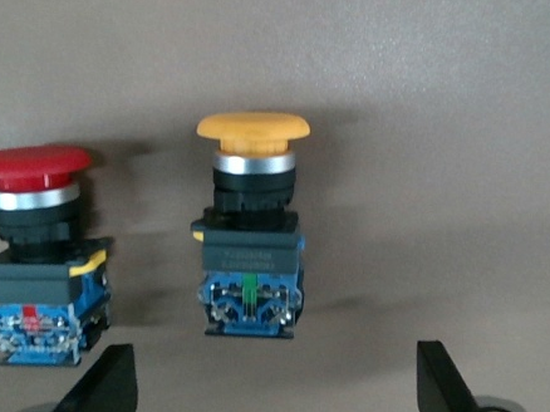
Is pulling the yellow button located at (253, 230) to the left in the photo a way to move it away from the red button located at (29, 235)?
(1) yes
(2) no

2

Consider two statements: the yellow button located at (253, 230) is to the right of the red button located at (29, 235), and the yellow button located at (253, 230) is to the left of the red button located at (29, 235). Which statement holds, the second claim or the first claim?
(1) the second claim
(2) the first claim

2

